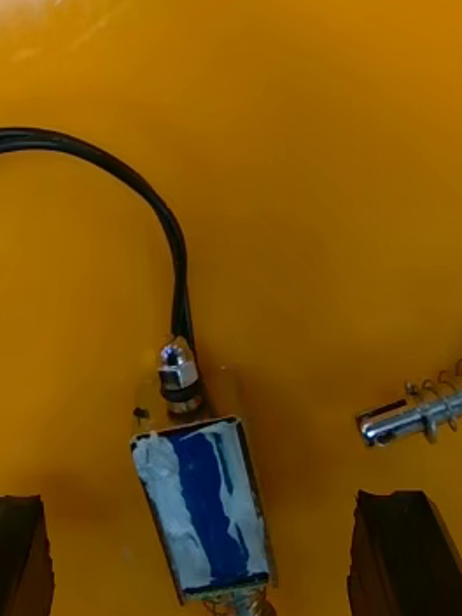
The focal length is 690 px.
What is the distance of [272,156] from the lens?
0.099 metres

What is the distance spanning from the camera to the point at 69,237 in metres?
0.100

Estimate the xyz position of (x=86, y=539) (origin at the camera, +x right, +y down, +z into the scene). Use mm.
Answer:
(-24, 38, 121)

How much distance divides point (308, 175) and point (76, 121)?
3.5 cm

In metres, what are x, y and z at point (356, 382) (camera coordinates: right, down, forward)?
(0.020, 0.012, 0.116)

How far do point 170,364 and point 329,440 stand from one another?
0.106 ft

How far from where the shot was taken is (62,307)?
10.4 centimetres

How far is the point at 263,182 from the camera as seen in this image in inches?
3.96

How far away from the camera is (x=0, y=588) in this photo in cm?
9.0

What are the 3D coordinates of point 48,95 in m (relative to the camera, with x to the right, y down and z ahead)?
(-0.025, -0.029, 0.092)

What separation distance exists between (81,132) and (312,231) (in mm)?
37

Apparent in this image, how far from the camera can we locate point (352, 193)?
0.103 metres

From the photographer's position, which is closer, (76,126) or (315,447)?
(76,126)

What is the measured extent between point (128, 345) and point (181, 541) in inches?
1.13

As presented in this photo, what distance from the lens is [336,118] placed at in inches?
3.87

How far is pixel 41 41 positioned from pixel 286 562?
0.095 m

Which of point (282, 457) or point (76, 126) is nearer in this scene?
point (76, 126)

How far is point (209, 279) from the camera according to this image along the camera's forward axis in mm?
106

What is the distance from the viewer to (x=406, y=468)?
0.123m

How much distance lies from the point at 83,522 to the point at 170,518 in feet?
0.079
